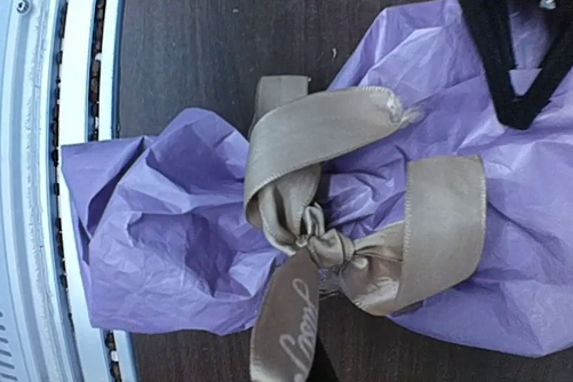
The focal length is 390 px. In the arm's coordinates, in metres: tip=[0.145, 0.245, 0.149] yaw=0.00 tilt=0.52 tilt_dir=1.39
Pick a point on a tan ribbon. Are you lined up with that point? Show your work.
Tan ribbon: at (423, 254)
Going straight down, the gripper lands at: (271, 252)
Gap right in the image ≈ 0.046 m
Gap up in the image ≈ 0.017 m
Image right, in the arm's axes = (cos(yaw), sin(yaw)) = (cos(0.00), sin(0.00)) = (1.000, 0.000)
Image up, in the arm's axes = (-sin(yaw), cos(yaw)) = (0.000, 1.000)
Move = gap right × image right + gap up × image up = 0.046 × (1.000, 0.000) + 0.017 × (0.000, 1.000) = (0.046, 0.017) m
New position = tip + move = (0.145, 0.245) + (0.046, 0.017) = (0.191, 0.262) m
Distance to move = √(0.046² + 0.017²) = 0.049 m
Lined up (within 0.02 m)? 0.049 ≥ 0.02, so no
